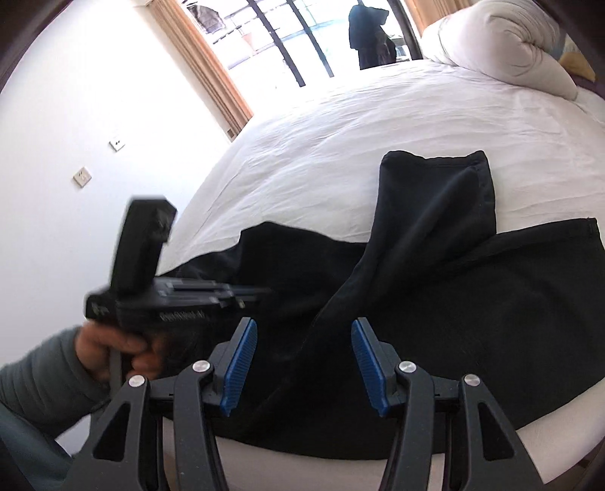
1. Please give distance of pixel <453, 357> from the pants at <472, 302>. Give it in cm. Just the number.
5.0
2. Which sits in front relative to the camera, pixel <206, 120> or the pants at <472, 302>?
pants at <472, 302>
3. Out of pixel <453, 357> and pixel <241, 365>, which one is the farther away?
pixel <453, 357>
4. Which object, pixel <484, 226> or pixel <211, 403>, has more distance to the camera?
pixel <484, 226>
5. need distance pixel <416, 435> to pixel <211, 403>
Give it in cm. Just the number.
6.5
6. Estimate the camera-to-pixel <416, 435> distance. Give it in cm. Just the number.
4.5
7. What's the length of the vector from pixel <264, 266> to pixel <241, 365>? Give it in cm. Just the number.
17.8
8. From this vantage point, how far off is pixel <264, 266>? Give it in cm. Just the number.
26.0
